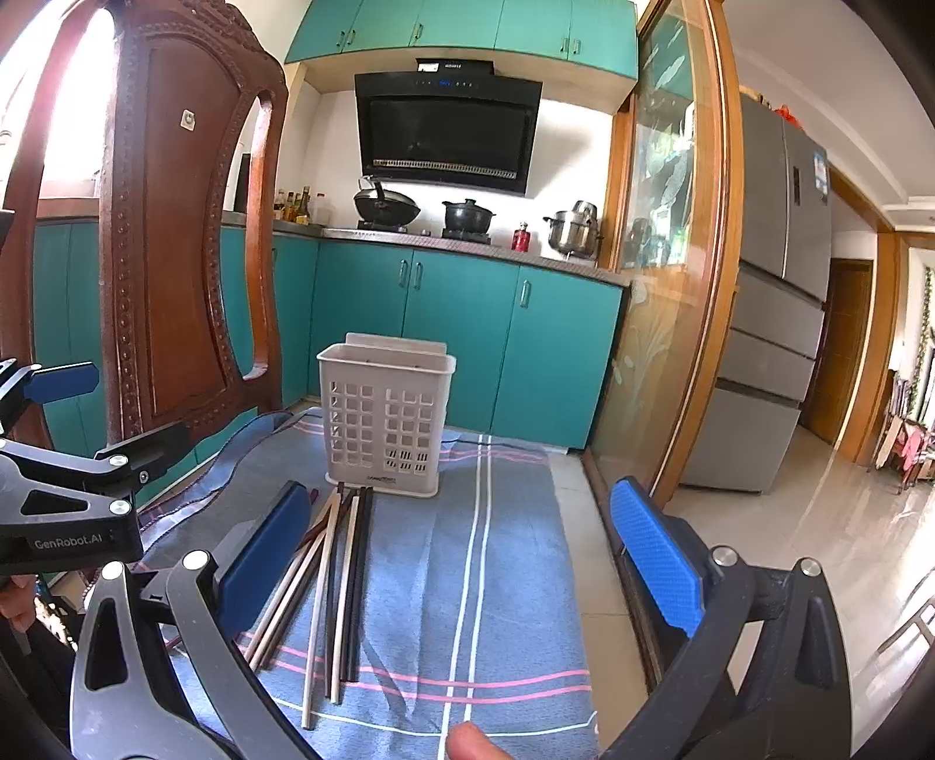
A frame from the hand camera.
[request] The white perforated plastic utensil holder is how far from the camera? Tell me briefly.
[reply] Approximately 14.2 inches.
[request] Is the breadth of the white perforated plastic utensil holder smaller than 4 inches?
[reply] no
